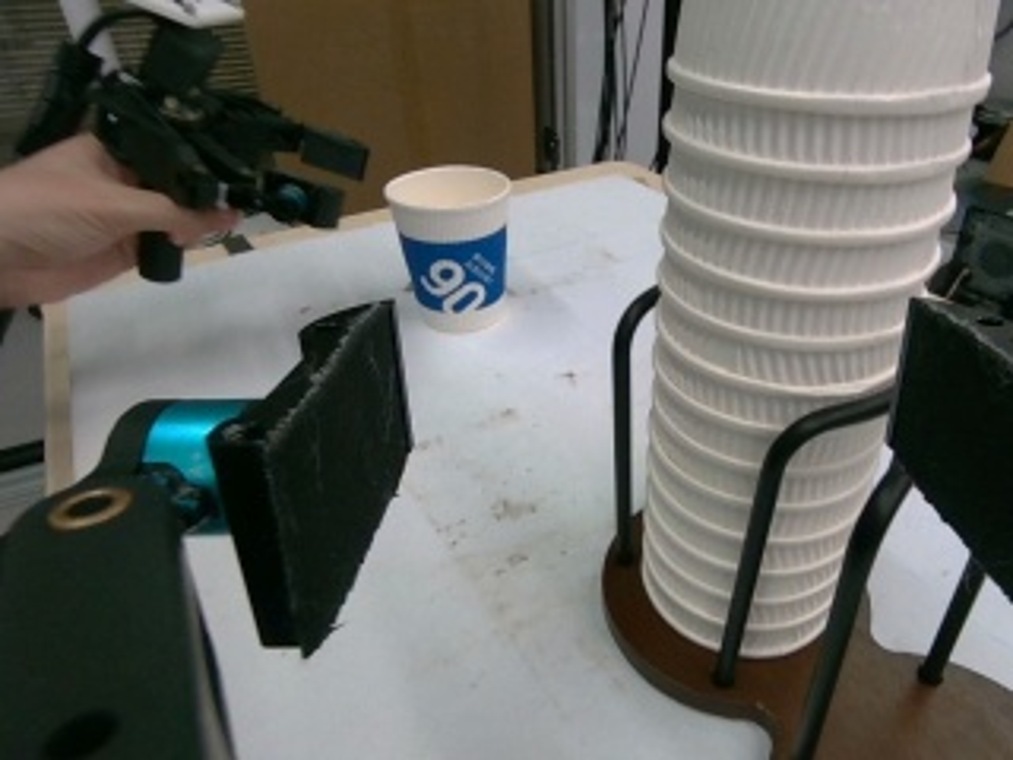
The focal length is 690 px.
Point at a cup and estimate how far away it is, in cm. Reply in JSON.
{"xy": [463, 270], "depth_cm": 43.5}
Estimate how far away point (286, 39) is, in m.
1.643
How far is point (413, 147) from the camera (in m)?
1.880
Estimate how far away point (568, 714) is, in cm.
24.5
